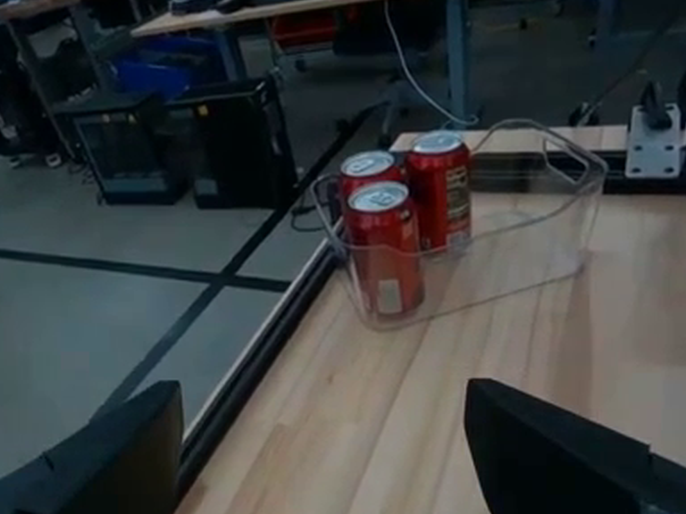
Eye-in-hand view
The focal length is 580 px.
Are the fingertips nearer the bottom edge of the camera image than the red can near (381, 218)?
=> yes
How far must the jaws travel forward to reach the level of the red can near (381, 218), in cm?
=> 41.2
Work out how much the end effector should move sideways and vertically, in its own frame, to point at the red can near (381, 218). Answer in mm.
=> 91 right; 46 down
